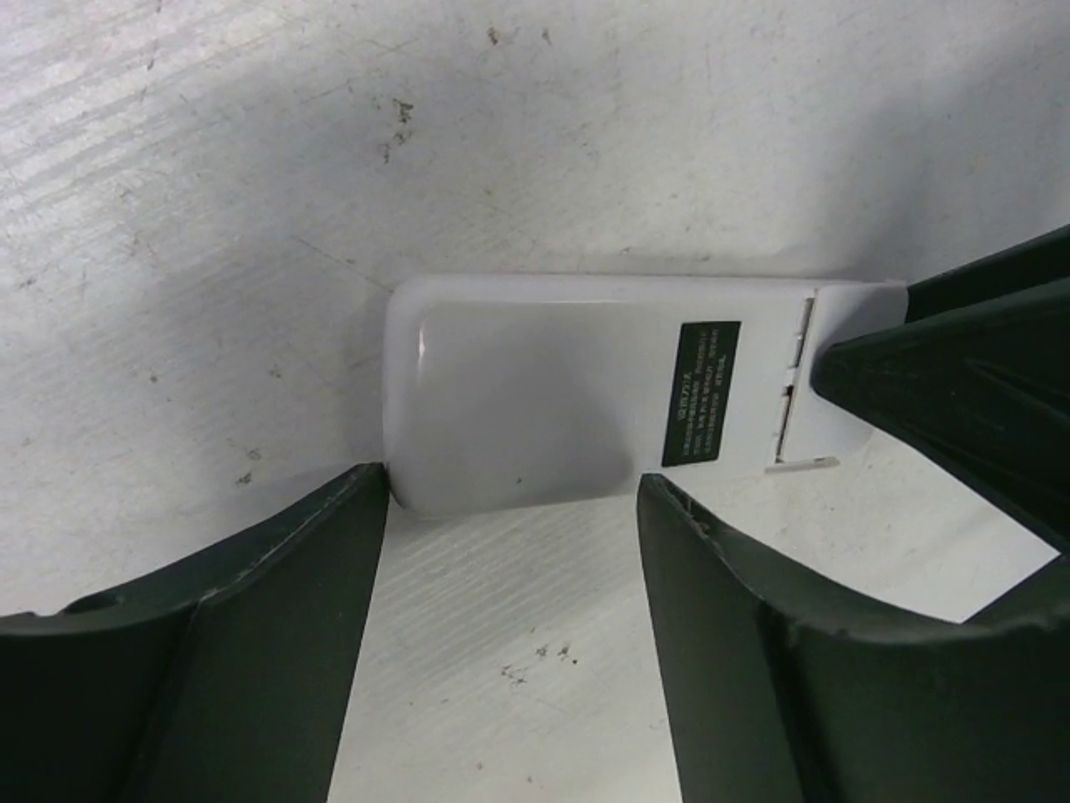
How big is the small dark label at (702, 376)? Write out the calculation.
Physical size ≈ 3.5 cm
Edge pixels: (689, 463), (711, 324)
Size in the image = √((711 − 689)² + (463 − 324)²) = 141 px
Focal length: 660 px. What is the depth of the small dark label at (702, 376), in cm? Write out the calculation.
Depth = focal length × physical size ÷ size in the image = 660 × 3.5 ÷ 141 = 16.4 cm
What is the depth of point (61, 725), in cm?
5.4
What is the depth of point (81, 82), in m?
0.11
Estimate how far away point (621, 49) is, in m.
0.14
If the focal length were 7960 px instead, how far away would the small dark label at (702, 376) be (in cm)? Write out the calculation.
Depth = focal length × physical size ÷ size in the image = 7960 × 3.5 ÷ 141 = 197.6 cm
